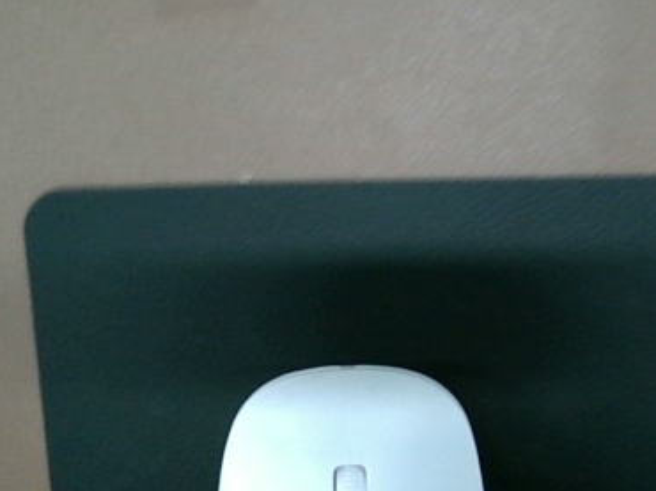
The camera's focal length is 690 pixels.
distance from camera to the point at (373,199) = 160 mm
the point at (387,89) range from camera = 158 mm
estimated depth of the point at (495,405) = 159 mm
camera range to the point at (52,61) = 169 mm
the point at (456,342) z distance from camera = 160 mm
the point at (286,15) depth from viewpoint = 160 mm
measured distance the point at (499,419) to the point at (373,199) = 60 mm
